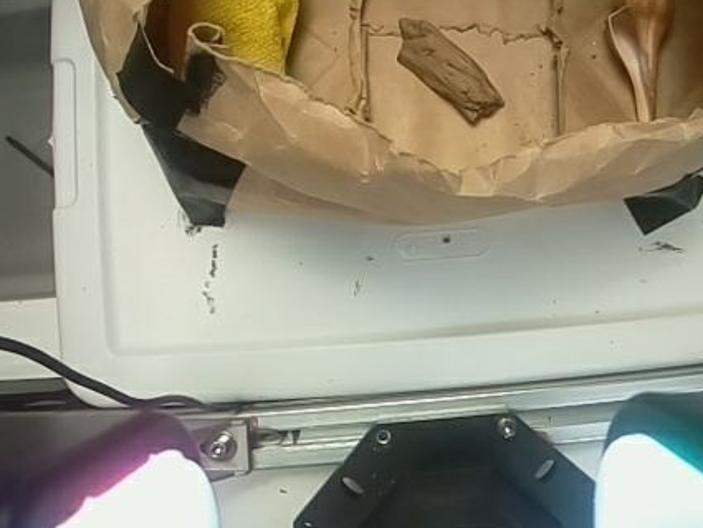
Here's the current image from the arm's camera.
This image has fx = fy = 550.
Give a pixel on the shell, and its distance along the optical axis in cm.

<636, 37>, 26.9 centimetres

How far does the point at <559, 345> lie from the point of view of this shot? Give it in cm. Leave out the unit.

28.3

How far off is the point at <353, 379> from whoever took this picture? Give it in cm. Leave out the unit.

28.8

